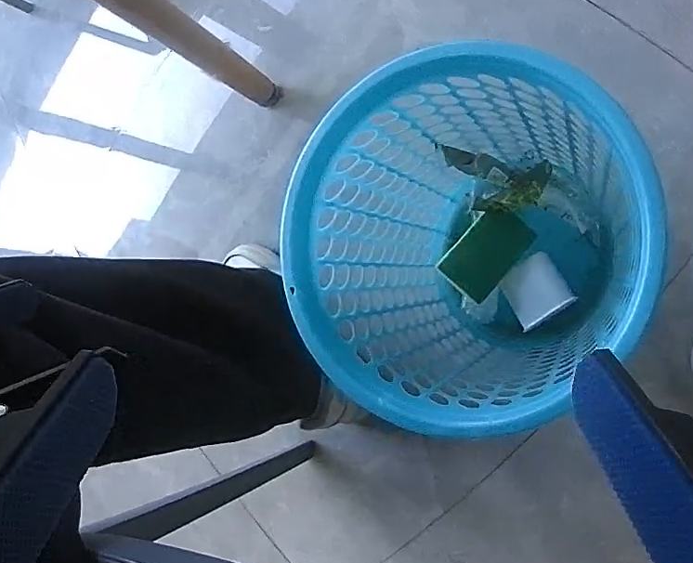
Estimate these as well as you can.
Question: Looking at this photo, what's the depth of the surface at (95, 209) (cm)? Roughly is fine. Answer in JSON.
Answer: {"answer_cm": 92}

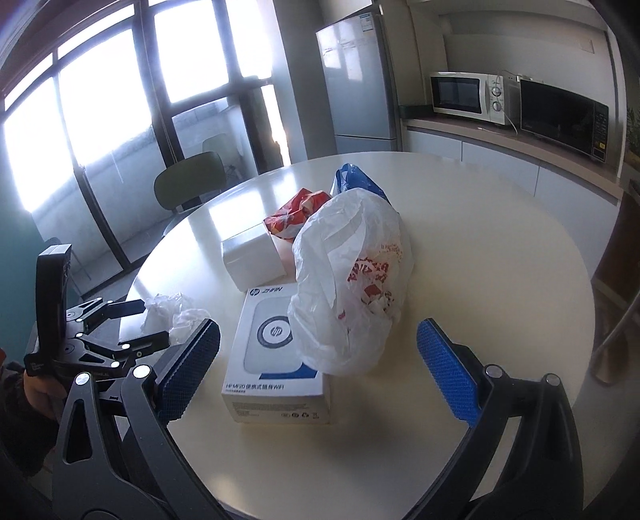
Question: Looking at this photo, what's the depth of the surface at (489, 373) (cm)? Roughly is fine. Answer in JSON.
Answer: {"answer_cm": 6}

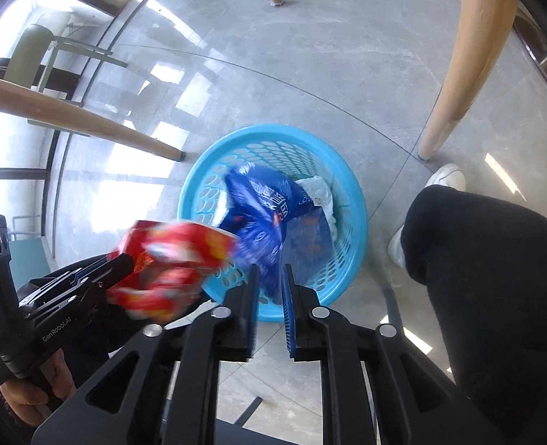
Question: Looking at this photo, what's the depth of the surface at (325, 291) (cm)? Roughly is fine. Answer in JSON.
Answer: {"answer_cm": 26}

